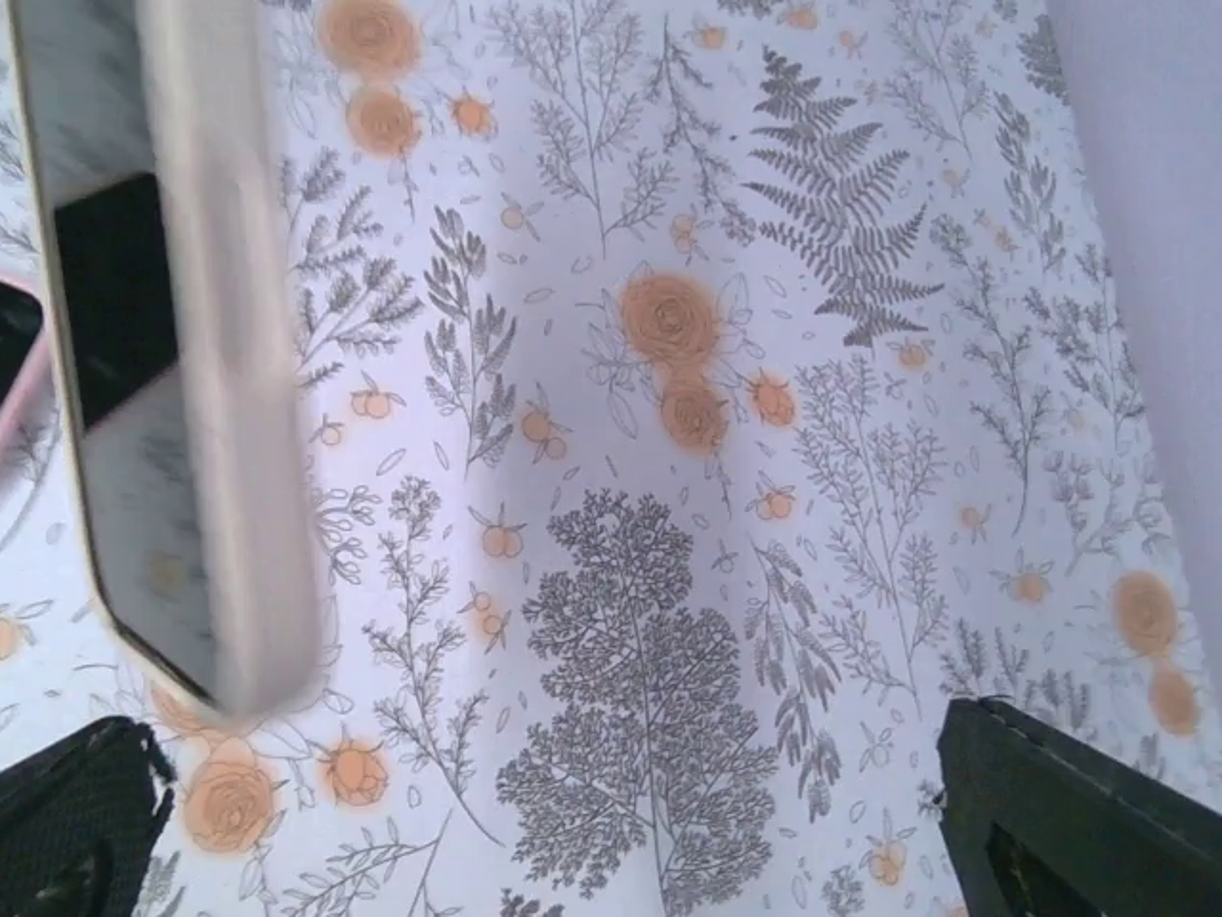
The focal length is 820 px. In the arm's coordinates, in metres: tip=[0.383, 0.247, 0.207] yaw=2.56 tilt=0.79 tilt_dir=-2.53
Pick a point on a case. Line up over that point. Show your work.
Case: at (214, 383)
Where the gripper would land: (362, 718)
Error right in the image ≈ -0.041 m
Error up in the image ≈ 0.038 m
Image right, in the arm's axes = (cos(yaw), sin(yaw)) = (cos(2.56), sin(2.56)) = (-0.836, 0.549)
Image up, in the arm's axes = (-sin(yaw), cos(yaw)) = (-0.549, -0.836)
Move = error right · image right + error up · image up = -0.041 · (-0.836, 0.549) + 0.038 · (-0.549, -0.836) = (0.013, -0.054) m
Target = tip + move = (0.383, 0.247) + (0.013, -0.054) = (0.396, 0.193) m
Length of the move = √(0.013² + (-0.054)²) = 0.056 m
Lined up before moving (within 0.02 m)? 0.056 ≥ 0.02, so no
